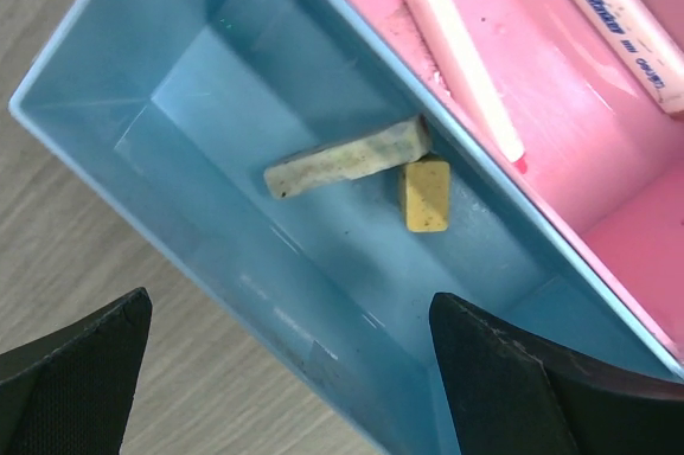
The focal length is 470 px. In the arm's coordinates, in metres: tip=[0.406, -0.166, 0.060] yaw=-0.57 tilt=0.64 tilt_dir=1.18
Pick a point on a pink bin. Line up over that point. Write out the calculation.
Pink bin: pixel (589, 183)
Where the gripper would land: (295, 300)
Gap right in the picture ≈ 0.104 m
Gap up in the picture ≈ 0.034 m
Picture right, in the arm's axes = (cos(yaw), sin(yaw)) = (cos(-0.57), sin(-0.57)) = (0.842, -0.540)
Picture up, in the arm's axes = (-sin(yaw), cos(yaw)) = (0.540, 0.842)
Move = gap right · picture right + gap up · picture up = 0.104 · (0.842, -0.540) + 0.034 · (0.540, 0.842) = (0.106, -0.028) m
Target = tip + move = (0.406, -0.166) + (0.106, -0.028) = (0.512, -0.194) m
Length of the move = √(0.106² + (-0.028)²) = 0.110 m
Lined up before the move (within 0.02 m)? 0.110 ≥ 0.02, so no
